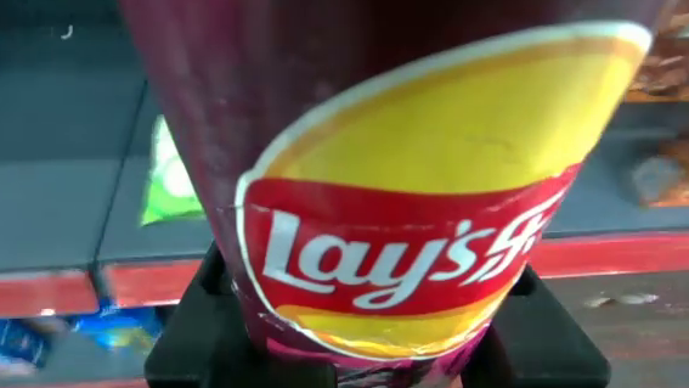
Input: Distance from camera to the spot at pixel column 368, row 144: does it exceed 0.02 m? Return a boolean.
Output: true
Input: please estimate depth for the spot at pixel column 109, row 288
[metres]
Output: roughly 0.320 m
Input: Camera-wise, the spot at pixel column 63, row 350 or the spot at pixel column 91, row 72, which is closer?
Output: the spot at pixel column 91, row 72
